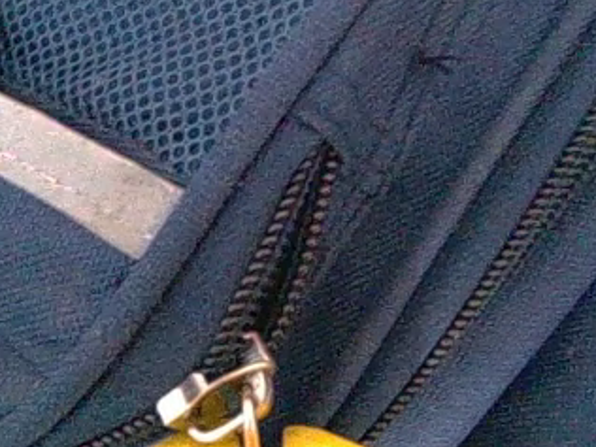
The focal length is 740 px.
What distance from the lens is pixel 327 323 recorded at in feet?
0.316

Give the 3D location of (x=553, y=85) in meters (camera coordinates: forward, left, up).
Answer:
(0.095, -0.033, 0.018)

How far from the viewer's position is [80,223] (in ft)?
0.306

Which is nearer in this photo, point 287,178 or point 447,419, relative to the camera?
point 287,178

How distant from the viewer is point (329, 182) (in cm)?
8.4

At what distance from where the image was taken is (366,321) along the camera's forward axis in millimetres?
97

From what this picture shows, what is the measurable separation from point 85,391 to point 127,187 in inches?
0.97

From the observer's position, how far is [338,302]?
0.314ft

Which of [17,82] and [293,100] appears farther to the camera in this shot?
[17,82]

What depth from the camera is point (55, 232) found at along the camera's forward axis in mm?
95

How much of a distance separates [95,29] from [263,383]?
0.052 m

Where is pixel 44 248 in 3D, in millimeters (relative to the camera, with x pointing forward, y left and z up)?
(96, 33, -3)

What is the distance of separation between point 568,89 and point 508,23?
0.038 feet

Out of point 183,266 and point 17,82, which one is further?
point 17,82

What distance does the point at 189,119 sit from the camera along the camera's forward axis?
0.292ft

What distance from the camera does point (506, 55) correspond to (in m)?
0.093

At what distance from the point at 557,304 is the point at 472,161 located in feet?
0.090

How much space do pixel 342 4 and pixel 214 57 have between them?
18 millimetres

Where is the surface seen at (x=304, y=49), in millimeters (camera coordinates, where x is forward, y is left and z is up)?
(79, -1, 19)

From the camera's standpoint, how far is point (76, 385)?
8.2 cm

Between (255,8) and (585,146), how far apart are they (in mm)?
45
